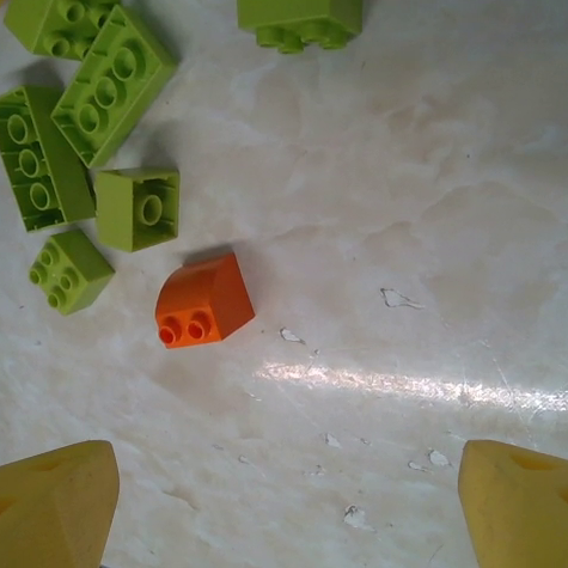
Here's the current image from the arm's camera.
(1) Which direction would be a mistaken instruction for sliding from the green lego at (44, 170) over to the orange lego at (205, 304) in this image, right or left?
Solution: left
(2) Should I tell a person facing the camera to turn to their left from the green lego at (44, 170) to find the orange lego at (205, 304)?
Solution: yes
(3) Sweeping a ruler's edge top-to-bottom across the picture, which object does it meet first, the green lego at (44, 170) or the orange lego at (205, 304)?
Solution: the green lego
